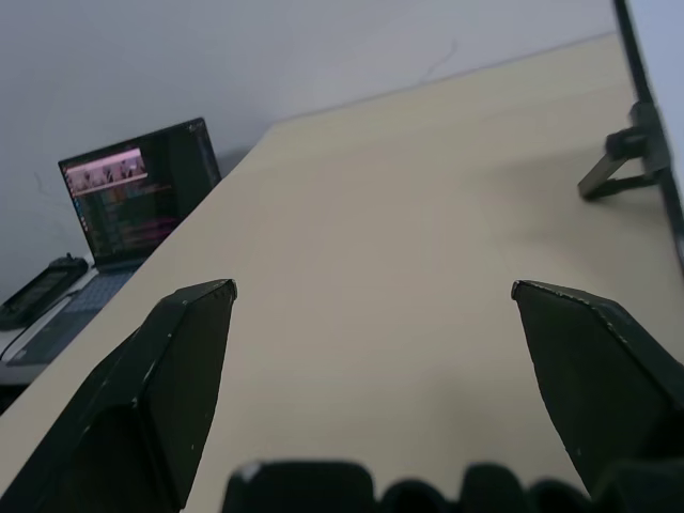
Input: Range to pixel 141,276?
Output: approximately 16.2 in
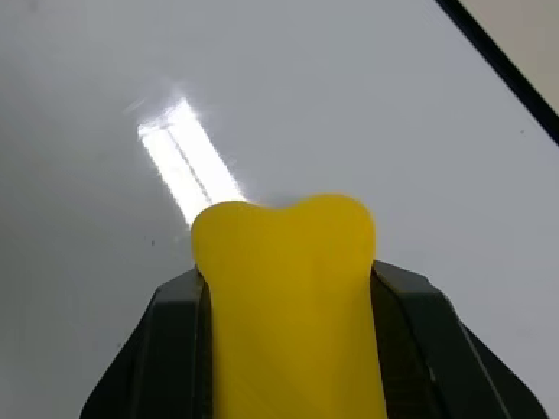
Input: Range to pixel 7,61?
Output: approximately 5.2 in
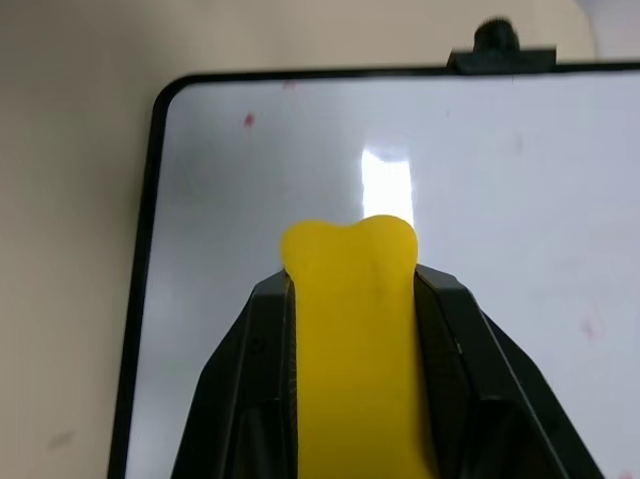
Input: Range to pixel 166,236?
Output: approximately 4.6 in
